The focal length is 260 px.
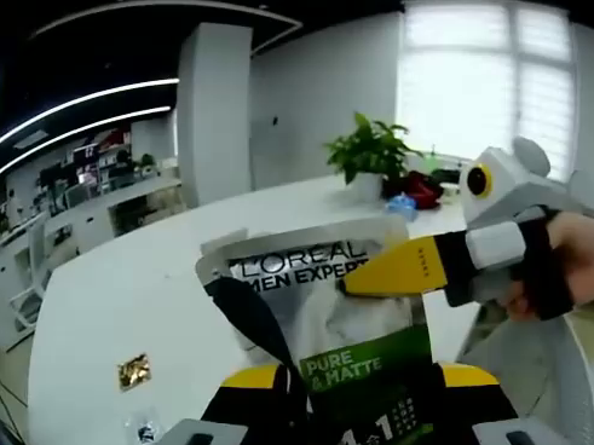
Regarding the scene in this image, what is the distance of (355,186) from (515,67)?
6.323 ft

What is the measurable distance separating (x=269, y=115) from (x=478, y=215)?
355.3 centimetres

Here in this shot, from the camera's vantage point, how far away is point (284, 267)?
122 mm

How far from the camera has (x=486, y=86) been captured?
150.6 cm

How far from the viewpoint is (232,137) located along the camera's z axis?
2826mm

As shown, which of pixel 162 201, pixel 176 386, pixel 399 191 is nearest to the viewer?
pixel 176 386

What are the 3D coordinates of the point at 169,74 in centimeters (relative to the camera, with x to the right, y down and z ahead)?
(-261.7, -290.6, 394.0)

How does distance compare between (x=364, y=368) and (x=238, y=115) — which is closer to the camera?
(x=364, y=368)

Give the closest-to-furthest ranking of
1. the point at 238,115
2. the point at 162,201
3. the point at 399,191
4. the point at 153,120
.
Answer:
the point at 399,191
the point at 238,115
the point at 162,201
the point at 153,120

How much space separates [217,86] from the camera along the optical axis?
247.9 cm

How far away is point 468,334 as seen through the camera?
0.306m

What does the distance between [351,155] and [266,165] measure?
8.863ft

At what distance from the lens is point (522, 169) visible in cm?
12.7

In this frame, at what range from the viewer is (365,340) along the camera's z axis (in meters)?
0.108

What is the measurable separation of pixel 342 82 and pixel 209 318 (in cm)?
275.9

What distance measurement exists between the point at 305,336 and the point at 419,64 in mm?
2595

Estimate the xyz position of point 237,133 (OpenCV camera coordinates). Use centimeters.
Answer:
(-73.0, -104.9, 286.1)

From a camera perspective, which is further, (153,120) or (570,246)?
(153,120)

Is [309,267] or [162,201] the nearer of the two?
[309,267]

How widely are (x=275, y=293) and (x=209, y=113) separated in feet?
9.497

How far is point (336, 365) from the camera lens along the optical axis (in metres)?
0.103

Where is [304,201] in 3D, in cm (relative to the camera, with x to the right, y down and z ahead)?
(3.1, -9.3, 112.8)

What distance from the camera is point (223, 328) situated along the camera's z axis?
39.7 cm
